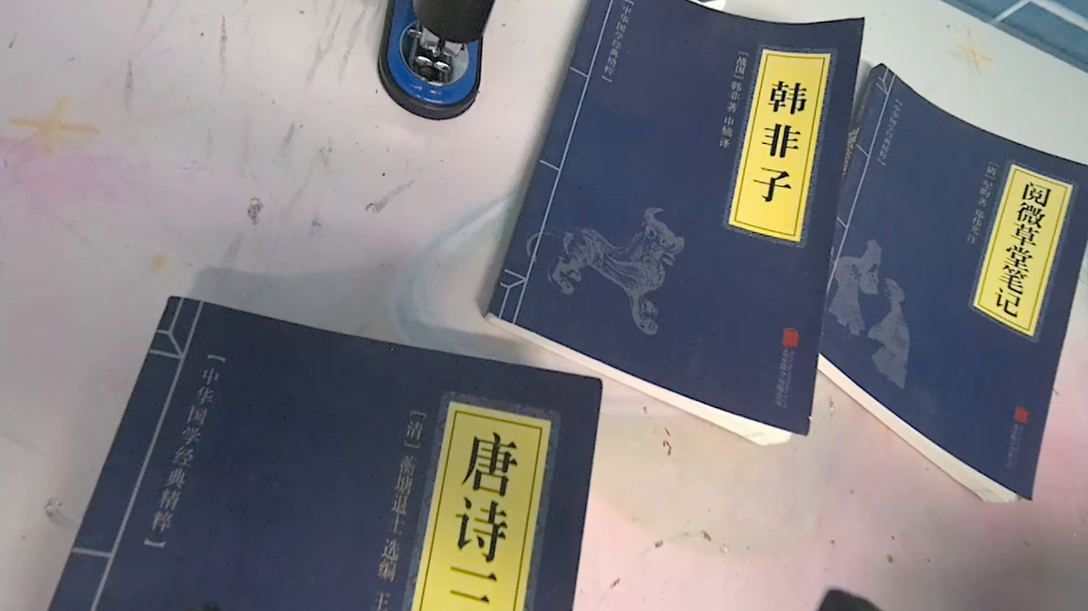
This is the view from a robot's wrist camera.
With the gripper opened to 20 centimeters, will the cover seen at 667,256 fit between the fingers?
(A) No
(B) Yes
Answer:
(B)
Would you say the larger book seen at 339,487 or the cover seen at 667,256 is farther from the camera?
(A) the larger book
(B) the cover
Answer:
(B)
